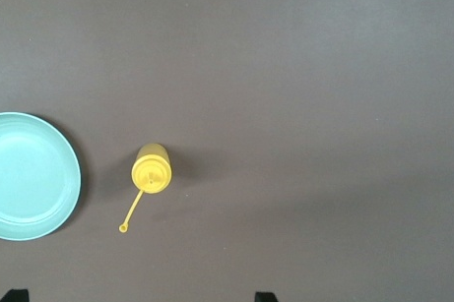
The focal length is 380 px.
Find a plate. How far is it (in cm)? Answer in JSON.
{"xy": [14, 164], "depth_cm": 58.8}
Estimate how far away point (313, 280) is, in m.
0.64
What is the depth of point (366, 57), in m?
0.58
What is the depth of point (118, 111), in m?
0.58
